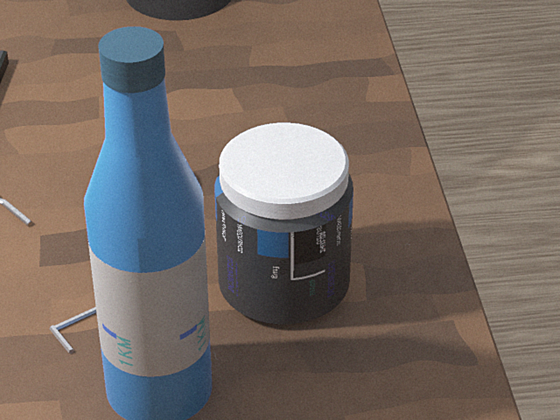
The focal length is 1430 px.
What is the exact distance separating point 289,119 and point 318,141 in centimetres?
18.2

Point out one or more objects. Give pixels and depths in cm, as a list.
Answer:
- bottle (147, 242): 69.9 cm

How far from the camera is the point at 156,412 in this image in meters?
0.778

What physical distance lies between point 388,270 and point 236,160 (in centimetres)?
13.5

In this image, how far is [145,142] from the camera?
0.678 m

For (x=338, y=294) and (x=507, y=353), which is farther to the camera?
(x=507, y=353)

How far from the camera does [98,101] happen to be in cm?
101.9

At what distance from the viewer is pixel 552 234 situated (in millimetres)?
1903

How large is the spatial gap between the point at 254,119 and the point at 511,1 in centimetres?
143.1

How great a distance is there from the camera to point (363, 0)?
44.16 inches

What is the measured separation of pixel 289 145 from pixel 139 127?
16.4 centimetres

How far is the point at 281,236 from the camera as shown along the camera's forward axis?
79.4 cm

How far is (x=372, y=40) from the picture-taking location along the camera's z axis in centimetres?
107.8

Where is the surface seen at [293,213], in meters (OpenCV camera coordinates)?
(0.007, 0.002, 0.788)

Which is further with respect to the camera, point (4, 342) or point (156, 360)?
point (4, 342)

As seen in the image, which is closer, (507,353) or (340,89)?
(340,89)

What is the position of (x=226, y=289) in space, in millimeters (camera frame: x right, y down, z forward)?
(-32, 47, 847)

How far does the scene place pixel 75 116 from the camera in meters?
1.005
